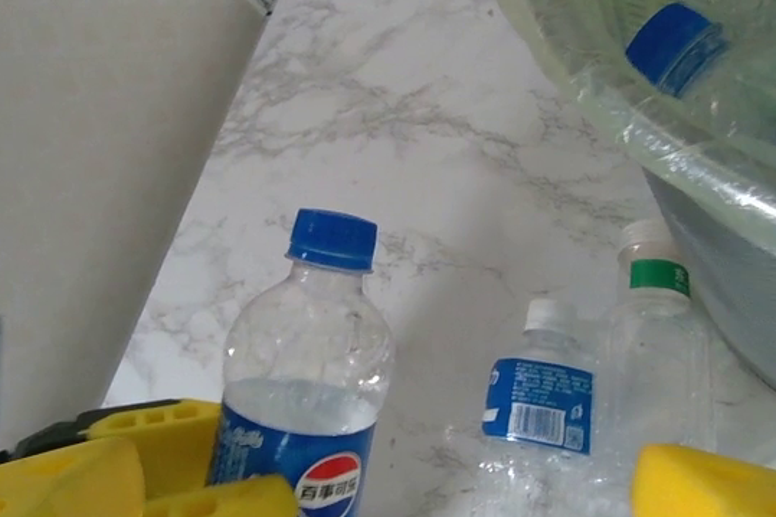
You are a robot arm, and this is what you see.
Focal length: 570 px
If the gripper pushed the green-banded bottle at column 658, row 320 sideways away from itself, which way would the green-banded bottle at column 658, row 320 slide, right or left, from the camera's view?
right

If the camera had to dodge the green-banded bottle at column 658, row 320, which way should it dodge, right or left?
left

